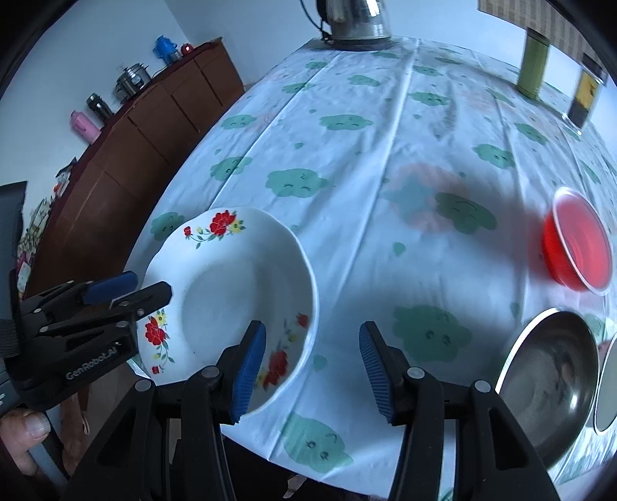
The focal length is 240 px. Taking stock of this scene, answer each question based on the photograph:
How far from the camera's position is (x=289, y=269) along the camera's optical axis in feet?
0.568

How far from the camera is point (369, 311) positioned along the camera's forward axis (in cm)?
18.2

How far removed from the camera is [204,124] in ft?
5.612

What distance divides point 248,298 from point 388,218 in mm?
145

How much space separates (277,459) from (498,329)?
21.7cm

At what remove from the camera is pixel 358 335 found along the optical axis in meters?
0.178

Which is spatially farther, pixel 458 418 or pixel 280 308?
pixel 280 308

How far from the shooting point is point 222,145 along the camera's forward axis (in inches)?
12.42

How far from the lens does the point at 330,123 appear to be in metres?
0.278

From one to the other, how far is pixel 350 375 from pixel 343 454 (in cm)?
6.9

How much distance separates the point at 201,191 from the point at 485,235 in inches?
13.24

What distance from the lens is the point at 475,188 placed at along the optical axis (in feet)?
0.650

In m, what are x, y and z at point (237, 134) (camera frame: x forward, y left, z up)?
(0.317, 0.115, 0.204)

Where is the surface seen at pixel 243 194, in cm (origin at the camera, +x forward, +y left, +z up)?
(26.0, 7.9, 8.2)

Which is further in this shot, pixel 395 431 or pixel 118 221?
pixel 118 221

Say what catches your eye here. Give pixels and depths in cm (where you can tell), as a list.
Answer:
- red bowl (579, 243)
- tablecloth (366, 193): 22.3 cm

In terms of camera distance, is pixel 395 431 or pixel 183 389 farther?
pixel 395 431

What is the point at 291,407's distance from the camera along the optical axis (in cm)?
16.6
